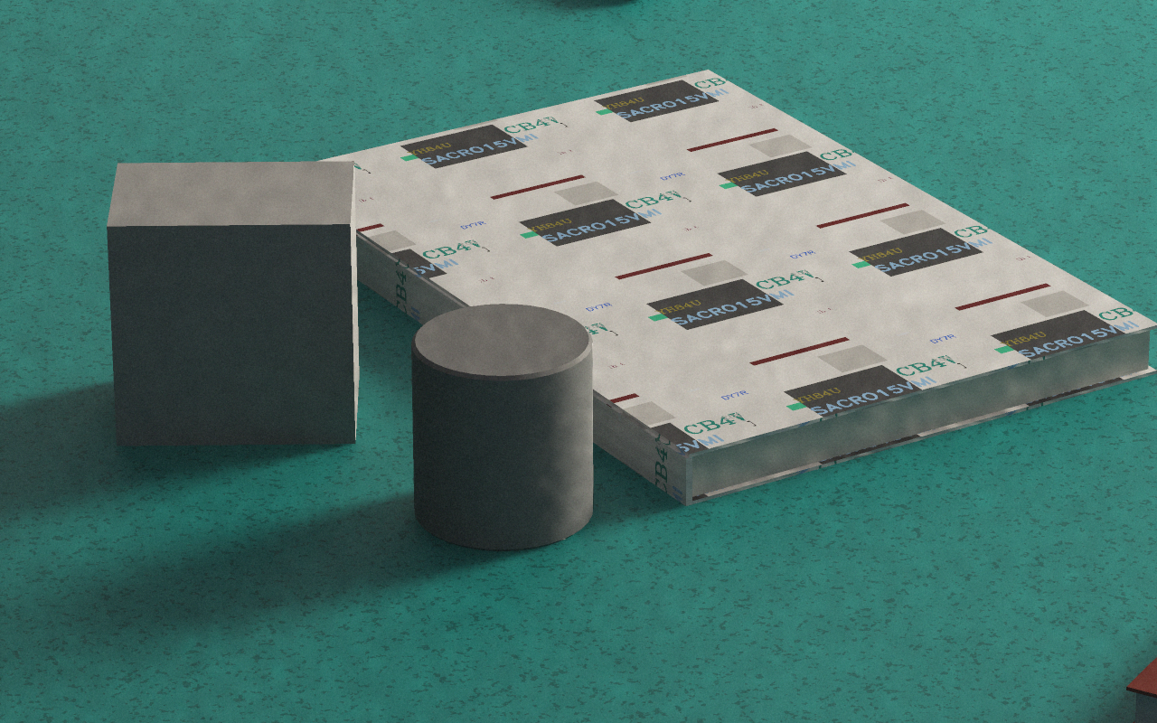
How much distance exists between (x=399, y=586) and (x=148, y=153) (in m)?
0.30

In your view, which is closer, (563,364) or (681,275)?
(563,364)

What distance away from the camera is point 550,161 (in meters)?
1.52

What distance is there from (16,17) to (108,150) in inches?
4.75

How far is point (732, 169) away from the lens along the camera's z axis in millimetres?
1514

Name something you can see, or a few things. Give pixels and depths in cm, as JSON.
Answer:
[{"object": "cylinder", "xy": [503, 427], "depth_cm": 130.5}, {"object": "book", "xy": [734, 281], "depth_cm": 144.0}]

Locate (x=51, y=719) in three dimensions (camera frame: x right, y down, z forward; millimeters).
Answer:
(-127, 87, 1240)

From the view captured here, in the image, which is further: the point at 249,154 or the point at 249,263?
the point at 249,154

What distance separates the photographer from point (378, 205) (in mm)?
1490

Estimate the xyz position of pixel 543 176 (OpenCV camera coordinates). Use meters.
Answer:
(-0.010, -0.054, 1.510)

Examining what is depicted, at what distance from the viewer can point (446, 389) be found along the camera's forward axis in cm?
130.6

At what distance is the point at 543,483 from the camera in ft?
4.31

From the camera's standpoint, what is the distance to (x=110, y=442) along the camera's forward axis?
4.531 feet

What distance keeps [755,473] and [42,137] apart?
1.056ft

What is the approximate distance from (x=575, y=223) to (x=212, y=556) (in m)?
0.20

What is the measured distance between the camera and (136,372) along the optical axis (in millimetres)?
1370

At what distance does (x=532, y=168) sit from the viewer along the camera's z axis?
4.972 feet
